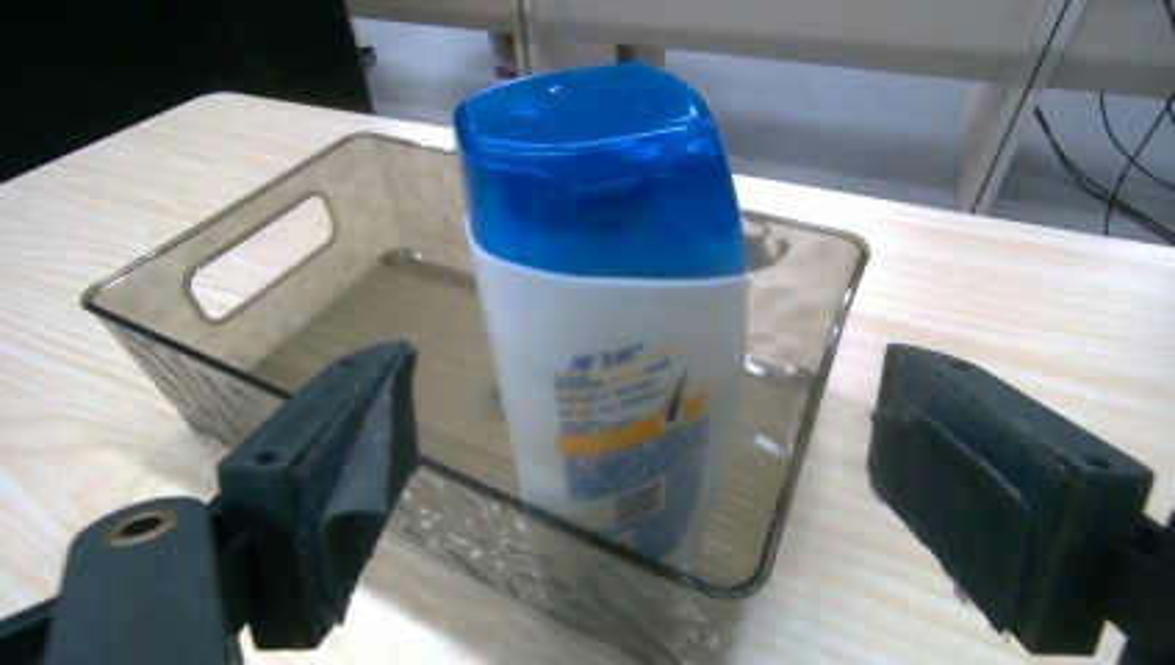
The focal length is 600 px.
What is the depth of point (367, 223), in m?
0.337
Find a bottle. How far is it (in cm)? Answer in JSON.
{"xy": [605, 223], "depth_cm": 9.6}
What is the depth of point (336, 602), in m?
0.072
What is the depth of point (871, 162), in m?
1.695
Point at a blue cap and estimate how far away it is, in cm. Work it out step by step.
Pixel: (597, 173)
Opposite edges: (470, 201), (724, 161)
Size in the image = √((724 − 470)² + (201 − 161)²) = 257 px
Physical size ≈ 4.2 cm
Depth = focal length × physical size ÷ size in the image = 600 × 4.2 ÷ 257 = 9.8 cm
